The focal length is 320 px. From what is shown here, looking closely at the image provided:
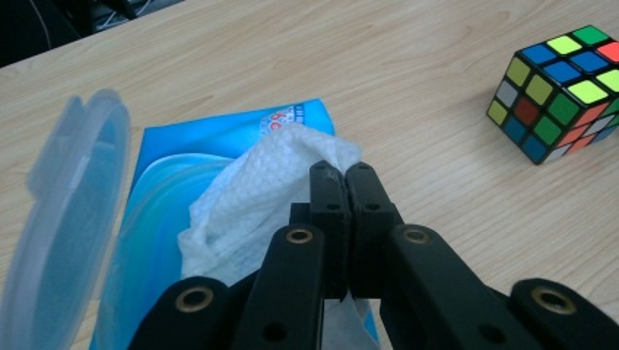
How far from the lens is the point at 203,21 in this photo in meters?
0.372

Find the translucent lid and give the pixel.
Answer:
(69,219)

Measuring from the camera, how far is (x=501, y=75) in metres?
0.265

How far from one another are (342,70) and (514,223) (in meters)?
0.187

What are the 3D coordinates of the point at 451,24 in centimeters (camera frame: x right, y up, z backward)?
(14.0, 14.9, -30.9)

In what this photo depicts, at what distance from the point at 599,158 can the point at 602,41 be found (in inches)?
2.95

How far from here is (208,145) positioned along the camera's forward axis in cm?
17.2

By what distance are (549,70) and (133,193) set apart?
24.2cm

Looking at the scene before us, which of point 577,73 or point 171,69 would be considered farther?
point 171,69

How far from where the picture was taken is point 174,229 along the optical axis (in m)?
0.137

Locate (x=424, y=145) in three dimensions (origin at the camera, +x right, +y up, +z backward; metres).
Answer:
(0.086, 0.023, -0.237)

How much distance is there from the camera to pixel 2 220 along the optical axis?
0.251m

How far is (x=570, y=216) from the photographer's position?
0.194 meters

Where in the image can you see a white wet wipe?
(250, 197)

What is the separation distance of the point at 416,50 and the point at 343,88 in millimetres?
82

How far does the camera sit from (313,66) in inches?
11.88

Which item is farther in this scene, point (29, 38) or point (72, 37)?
point (72, 37)

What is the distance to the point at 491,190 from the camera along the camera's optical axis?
0.690ft

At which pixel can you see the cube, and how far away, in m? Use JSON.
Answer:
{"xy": [562, 91], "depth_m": 0.179}

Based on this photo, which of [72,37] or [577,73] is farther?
[72,37]
